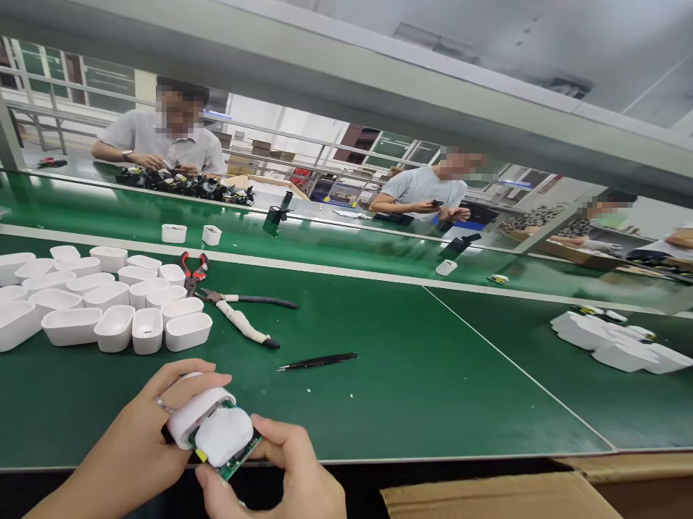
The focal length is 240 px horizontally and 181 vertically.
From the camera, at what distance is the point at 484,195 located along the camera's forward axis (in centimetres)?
894.0

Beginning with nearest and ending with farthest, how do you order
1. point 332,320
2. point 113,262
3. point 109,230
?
point 113,262
point 332,320
point 109,230

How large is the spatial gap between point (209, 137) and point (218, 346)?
1.221 m

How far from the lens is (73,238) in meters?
0.267

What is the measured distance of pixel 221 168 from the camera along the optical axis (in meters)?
1.130

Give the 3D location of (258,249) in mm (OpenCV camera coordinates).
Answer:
(-201, -32, 541)

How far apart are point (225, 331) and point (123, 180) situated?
0.814 meters

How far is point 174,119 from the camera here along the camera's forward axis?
34.07 inches

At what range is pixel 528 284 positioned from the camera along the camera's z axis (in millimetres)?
2186

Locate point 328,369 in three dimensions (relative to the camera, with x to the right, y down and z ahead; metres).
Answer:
(-0.022, 0.173, 0.300)

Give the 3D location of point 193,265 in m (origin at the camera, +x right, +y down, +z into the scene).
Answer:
(-0.256, 0.016, 0.358)

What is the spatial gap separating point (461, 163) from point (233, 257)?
156.5 cm

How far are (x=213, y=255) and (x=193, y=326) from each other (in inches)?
10.72

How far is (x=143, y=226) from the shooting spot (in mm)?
528

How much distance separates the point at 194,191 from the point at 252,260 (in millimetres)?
526

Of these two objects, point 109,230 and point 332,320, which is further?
point 109,230

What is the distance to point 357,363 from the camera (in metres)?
0.331

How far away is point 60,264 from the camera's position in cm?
20.1

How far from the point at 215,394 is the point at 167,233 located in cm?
40.8

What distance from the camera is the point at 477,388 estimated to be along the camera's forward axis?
389 millimetres

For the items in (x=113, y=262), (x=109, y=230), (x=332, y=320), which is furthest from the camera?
(x=109, y=230)
